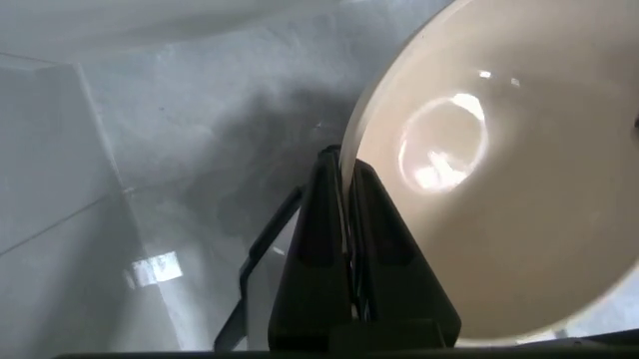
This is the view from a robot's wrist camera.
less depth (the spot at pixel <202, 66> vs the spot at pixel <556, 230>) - the spot at pixel <556, 230>
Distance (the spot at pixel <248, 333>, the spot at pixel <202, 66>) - 18in
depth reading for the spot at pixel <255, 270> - 18in
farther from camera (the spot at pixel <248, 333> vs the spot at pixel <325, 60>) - the spot at pixel <325, 60>
